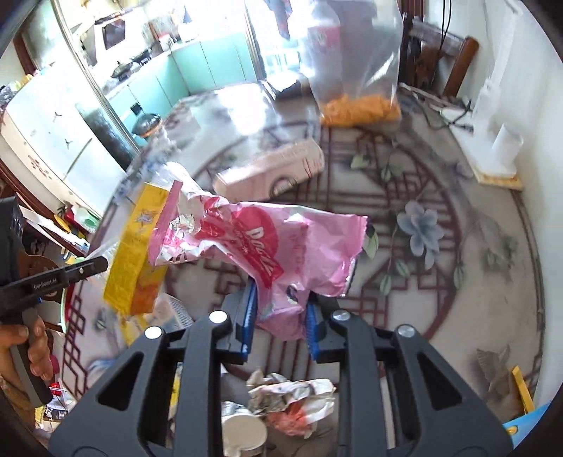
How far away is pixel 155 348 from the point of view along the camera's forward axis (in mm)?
55

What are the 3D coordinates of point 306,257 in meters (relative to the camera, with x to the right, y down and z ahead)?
(0.011, 0.015, 0.090)

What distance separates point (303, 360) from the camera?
0.627 feet

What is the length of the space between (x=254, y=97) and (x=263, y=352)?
21.13 inches

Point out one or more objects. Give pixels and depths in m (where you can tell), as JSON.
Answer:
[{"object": "can", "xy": [242, 432]}, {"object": "crumpled pink snack bag", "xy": [267, 246], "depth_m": 0.097}, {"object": "patterned table", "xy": [440, 281], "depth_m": 0.201}, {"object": "yellow drink carton", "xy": [137, 253], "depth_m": 0.165}]

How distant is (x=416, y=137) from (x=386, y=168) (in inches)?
4.70

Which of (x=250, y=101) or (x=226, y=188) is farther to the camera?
(x=250, y=101)

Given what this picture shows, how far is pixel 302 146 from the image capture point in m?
0.287

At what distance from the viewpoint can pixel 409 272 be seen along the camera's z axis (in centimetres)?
21.7

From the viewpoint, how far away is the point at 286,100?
17.61 inches

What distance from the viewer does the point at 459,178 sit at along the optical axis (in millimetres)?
266

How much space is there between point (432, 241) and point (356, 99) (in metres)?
0.273

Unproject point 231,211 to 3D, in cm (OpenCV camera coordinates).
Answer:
(-2.3, -0.4, 10.2)

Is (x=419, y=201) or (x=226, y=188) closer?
(x=226, y=188)

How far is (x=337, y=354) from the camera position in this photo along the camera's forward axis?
6.5cm

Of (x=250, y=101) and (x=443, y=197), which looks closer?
(x=443, y=197)

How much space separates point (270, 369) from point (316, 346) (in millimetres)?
168

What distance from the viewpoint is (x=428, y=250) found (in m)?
0.224
